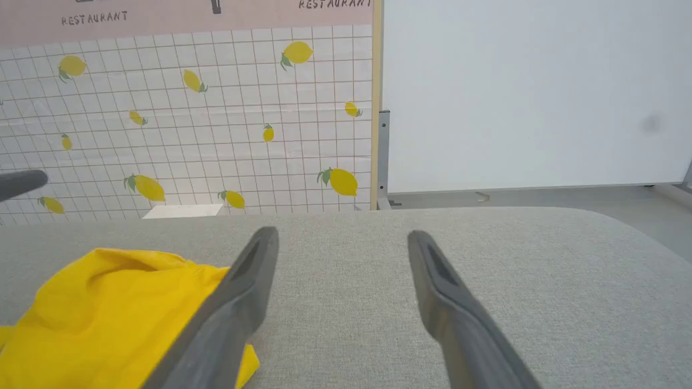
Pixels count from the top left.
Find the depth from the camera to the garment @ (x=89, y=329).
About 0.192 meters.
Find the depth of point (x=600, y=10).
About 0.958 meters.
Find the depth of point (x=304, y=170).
About 0.967 meters.
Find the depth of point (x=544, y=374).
About 0.231 meters.
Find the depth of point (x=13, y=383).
About 0.157 meters.
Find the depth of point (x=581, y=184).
About 1.200 meters.
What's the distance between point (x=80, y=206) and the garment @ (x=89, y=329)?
About 1.067 meters.
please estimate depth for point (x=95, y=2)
About 0.773 meters.
